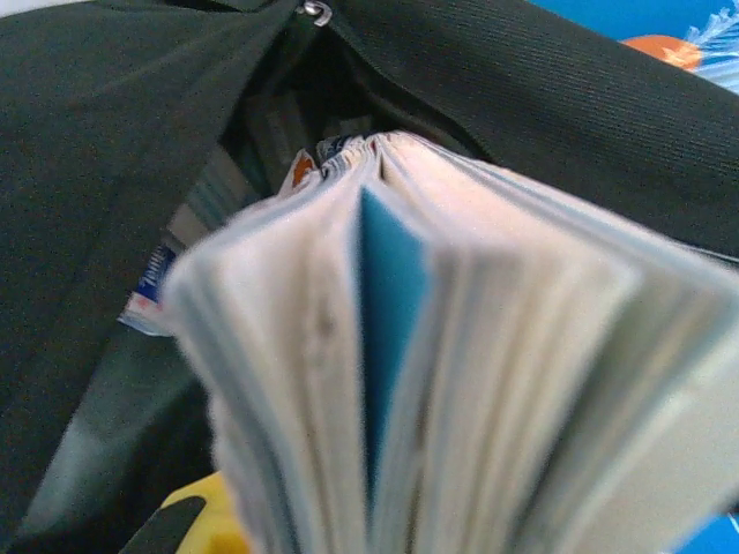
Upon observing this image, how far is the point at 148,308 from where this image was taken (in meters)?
0.19

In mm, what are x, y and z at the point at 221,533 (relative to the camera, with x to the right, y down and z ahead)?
(-19, 32, 56)

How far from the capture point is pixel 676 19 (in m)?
0.56

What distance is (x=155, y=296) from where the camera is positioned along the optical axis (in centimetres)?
18.7

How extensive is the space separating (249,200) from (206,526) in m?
0.23

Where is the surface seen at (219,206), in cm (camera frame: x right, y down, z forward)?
(-8.1, -3.8, 24.4)

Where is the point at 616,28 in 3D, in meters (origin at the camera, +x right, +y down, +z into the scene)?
(0.319, -0.322, 0.582)

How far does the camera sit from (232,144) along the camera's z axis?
27.6cm

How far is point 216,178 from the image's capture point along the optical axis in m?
0.25

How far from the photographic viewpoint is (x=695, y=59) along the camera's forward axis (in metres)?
0.62

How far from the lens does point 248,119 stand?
0.27 meters

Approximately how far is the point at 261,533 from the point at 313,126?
0.24 metres

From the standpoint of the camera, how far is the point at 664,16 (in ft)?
1.84

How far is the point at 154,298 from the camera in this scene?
18.7 cm
